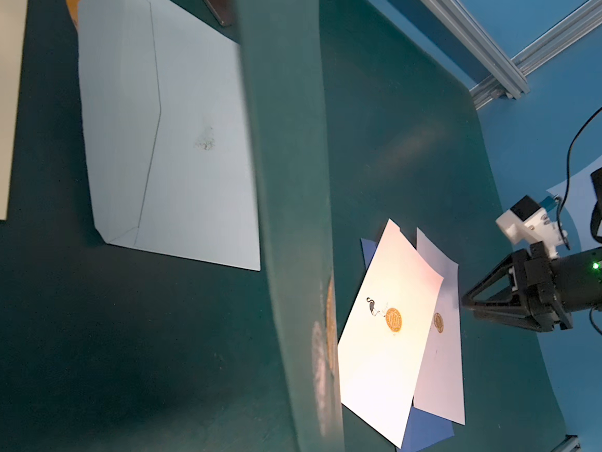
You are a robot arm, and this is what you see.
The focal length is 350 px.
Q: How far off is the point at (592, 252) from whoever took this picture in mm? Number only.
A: 326
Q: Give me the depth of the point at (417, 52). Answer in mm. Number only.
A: 643
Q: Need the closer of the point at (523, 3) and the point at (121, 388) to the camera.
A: point at (121, 388)
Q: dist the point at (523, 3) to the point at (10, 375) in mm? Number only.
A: 810
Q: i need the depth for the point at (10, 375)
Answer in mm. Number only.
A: 178
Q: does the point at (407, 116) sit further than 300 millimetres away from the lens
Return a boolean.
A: true
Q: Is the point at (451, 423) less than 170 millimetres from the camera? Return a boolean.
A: false
